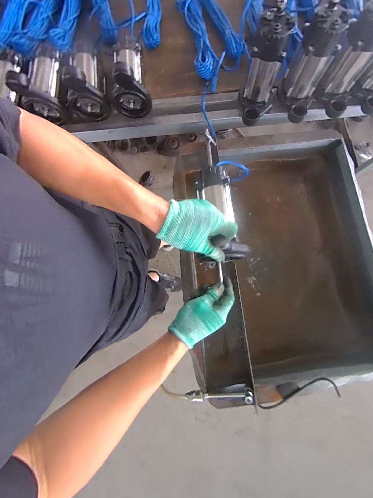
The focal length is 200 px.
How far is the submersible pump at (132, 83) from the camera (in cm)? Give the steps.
Edges: (125, 36), (142, 118)
True span ≈ 26.5 cm
Apparent span = √((142 - 125)² + (118 - 36)²) = 84 px
Depth = focal length · true span / apparent span = 200 · 26.5 / 84 = 63.1 cm
